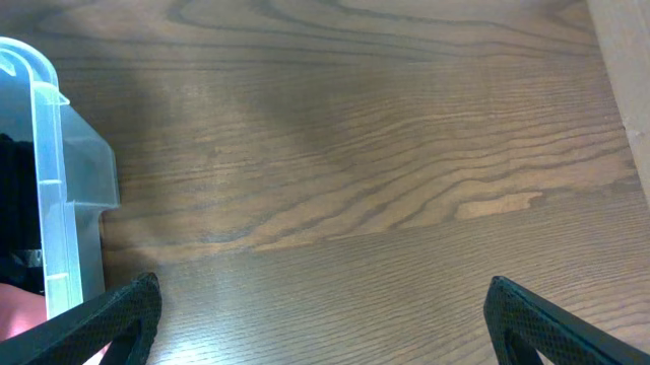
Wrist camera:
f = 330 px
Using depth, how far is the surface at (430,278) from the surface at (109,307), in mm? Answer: ~330mm
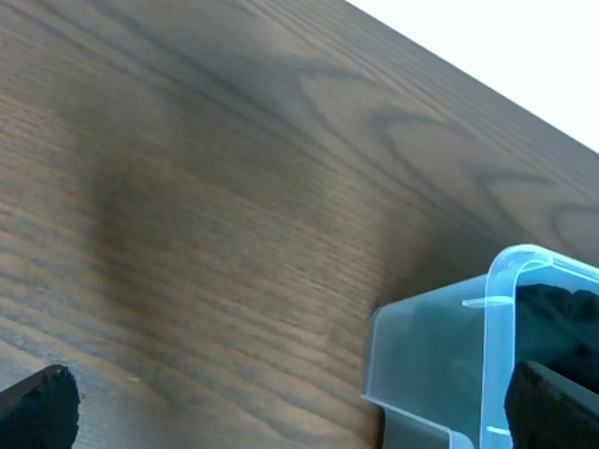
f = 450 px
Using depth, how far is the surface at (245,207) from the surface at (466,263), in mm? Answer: ~197mm
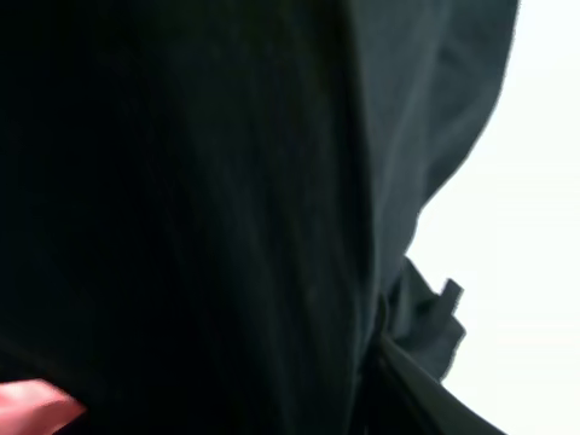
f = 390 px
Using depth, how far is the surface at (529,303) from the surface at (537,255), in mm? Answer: ~52mm
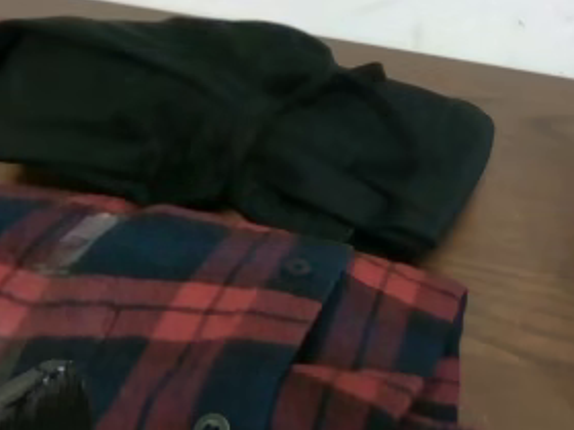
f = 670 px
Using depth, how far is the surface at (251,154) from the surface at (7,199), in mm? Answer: ~111mm
